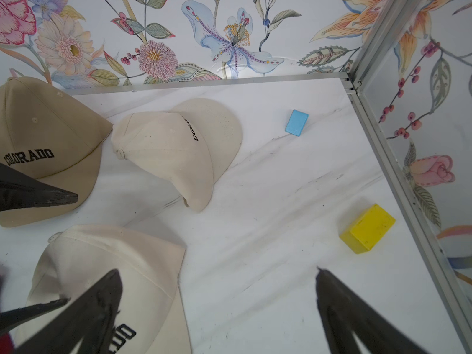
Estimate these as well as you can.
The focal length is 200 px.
- Suppose the wrist-camera picture is spun 180 degrees. Of the yellow block near <372, 224> or the tan cap near <42, 133>, which ends up closer to the image's top?
A) the tan cap
B) the yellow block
- B) the yellow block
- If someone meant to list the blue block near <298, 119> and the tan cap near <42, 133> from left to right but mistakenly went right to left, which would they name first, the tan cap near <42, 133> or the blue block near <298, 119>?
A) the blue block
B) the tan cap
- A) the blue block
- With only rightward moves allowed in the camera's view, which of the tan cap near <42, 133> or the yellow block near <372, 224> should be moved to close the gap between them?
A) the tan cap
B) the yellow block
- A) the tan cap
- Drawing a vertical line through the yellow block near <372, 224>, how many of the blue block near <298, 119> and the yellow block near <372, 224> lie strictly to its left in the picture: none or one?
A) one
B) none
- A) one
- Which way should the wrist camera pan, right or left, to bring the cream baseball cap near <89, 250> to the middle of the image?
A) left
B) right
- A) left
- To drag the cream baseball cap near <89, 250> away from the centre of the photo, which way should it be pulled, right or left?
A) right
B) left
- B) left
